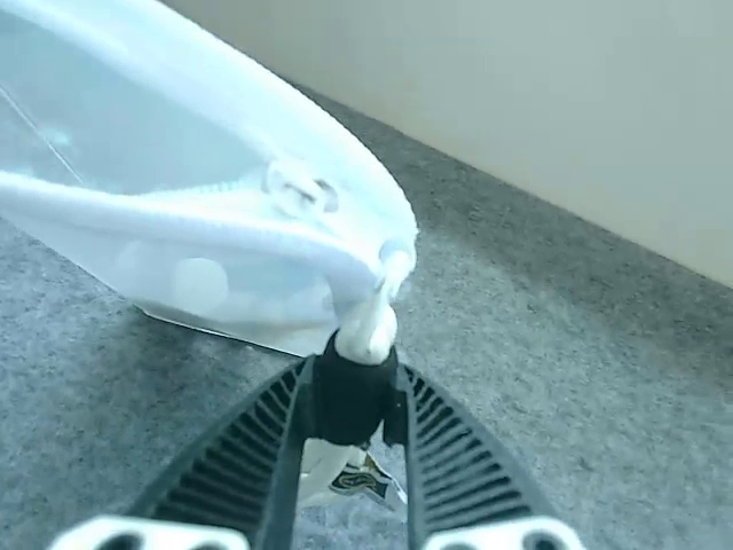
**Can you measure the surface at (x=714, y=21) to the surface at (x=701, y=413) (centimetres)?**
~23.0 centimetres.

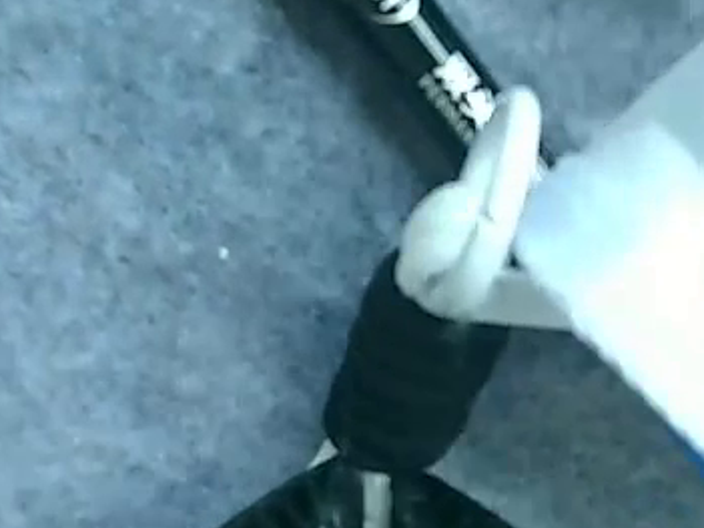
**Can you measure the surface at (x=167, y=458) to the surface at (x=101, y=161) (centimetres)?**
~4.3 centimetres.

